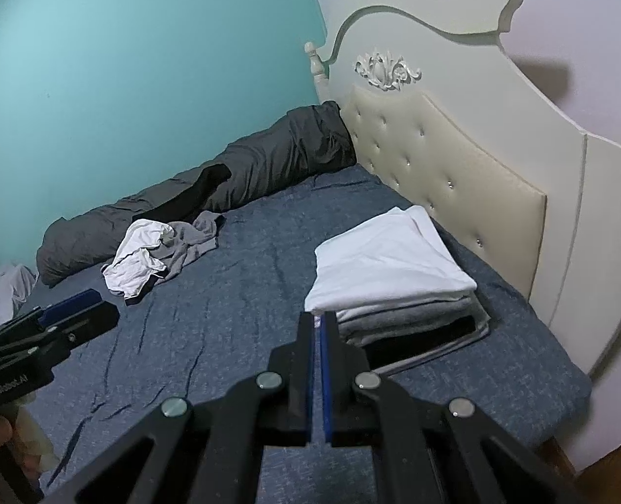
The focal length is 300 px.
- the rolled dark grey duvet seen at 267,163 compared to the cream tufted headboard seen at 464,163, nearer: the cream tufted headboard
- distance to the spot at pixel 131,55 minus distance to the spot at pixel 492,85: 27.2 in
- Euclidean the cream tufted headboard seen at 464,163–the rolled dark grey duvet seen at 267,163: 33.1 in
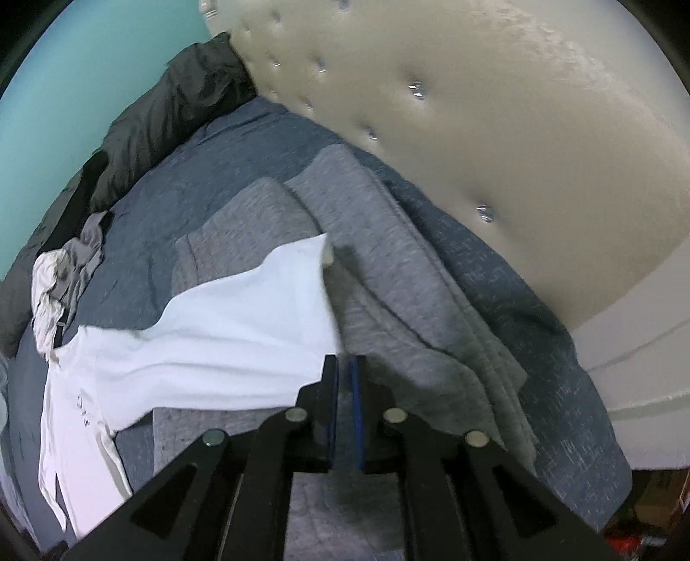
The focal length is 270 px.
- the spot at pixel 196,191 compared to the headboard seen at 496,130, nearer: the headboard seen at 496,130
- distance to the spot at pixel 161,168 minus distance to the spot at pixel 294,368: 17.3 in
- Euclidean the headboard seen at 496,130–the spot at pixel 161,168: 32.4 in
